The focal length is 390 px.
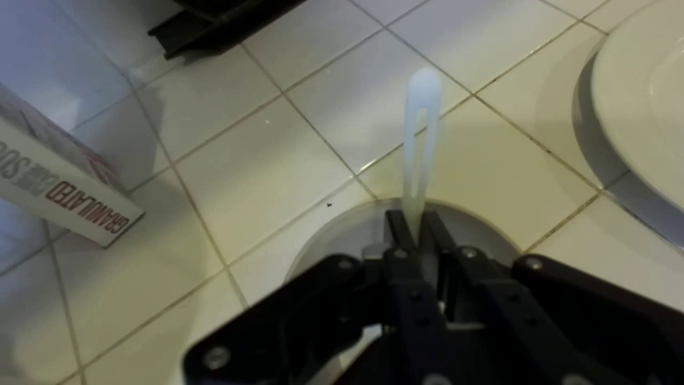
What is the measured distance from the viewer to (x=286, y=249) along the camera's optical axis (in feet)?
0.893

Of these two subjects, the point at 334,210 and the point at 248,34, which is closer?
the point at 334,210

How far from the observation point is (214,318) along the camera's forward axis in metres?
0.258

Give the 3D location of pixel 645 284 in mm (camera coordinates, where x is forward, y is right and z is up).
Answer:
(218, 168, -51)

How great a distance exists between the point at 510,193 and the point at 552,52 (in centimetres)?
13.3

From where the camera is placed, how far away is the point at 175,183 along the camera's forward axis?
0.321 m

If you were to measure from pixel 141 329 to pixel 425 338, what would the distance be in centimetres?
24.6

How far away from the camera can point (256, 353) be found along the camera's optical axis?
86 mm

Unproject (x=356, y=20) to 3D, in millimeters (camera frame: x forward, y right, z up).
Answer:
(374, 13, 165)

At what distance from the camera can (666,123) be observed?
0.251 meters

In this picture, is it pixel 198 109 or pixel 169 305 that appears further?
pixel 198 109

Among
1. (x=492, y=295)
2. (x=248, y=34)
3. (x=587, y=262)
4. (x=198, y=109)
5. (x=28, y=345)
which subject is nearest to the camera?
(x=492, y=295)

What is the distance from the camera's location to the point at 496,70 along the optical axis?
1.022 ft

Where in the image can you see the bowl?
[334,241]

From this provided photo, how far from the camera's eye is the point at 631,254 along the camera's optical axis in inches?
8.92

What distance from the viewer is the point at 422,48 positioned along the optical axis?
0.340 meters

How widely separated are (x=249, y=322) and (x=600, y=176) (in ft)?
0.819

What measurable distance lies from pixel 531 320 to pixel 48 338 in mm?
319
